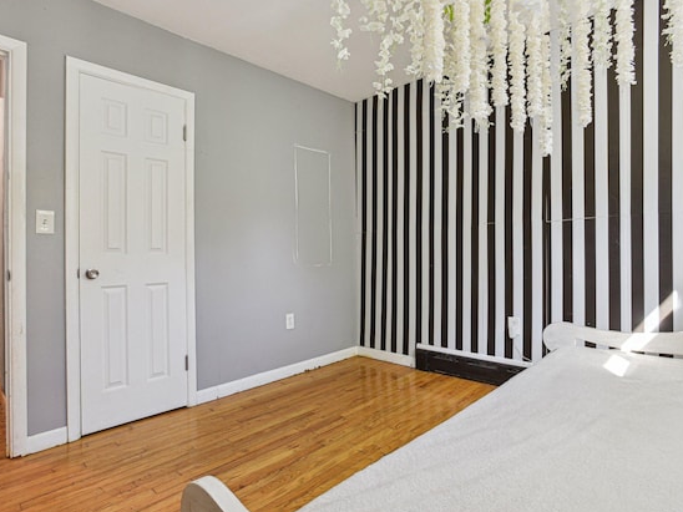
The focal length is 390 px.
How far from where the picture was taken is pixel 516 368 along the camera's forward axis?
281 centimetres

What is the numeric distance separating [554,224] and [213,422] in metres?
2.49

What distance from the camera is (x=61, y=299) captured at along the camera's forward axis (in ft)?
6.88

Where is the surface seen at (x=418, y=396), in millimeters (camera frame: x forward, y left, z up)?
(2733, -526, -969)

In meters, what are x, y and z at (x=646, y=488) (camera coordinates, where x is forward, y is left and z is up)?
(0.81, -0.61, -0.47)

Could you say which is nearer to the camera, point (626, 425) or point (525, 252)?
point (626, 425)

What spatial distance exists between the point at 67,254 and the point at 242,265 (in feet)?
3.68

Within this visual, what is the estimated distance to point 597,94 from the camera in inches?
96.2

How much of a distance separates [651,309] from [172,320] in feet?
9.31

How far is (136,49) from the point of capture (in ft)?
7.80

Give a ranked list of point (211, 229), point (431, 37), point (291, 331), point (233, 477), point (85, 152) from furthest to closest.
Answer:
point (291, 331)
point (211, 229)
point (85, 152)
point (233, 477)
point (431, 37)

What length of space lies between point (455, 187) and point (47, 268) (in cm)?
274

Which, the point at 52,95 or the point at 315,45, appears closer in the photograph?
the point at 52,95

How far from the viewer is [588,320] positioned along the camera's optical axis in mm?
2477

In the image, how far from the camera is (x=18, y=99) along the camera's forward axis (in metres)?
1.95

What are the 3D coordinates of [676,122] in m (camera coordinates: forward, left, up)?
(2.20, -1.82, 0.72)

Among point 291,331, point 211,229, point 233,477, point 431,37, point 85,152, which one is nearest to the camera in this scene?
point 431,37

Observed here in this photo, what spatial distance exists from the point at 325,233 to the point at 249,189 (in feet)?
2.87

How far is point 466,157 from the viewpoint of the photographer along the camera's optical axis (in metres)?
3.05

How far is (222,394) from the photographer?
277 cm

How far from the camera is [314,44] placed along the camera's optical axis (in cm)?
273

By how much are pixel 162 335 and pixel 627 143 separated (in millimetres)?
3030

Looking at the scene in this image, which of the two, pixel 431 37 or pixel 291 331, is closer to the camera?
pixel 431 37
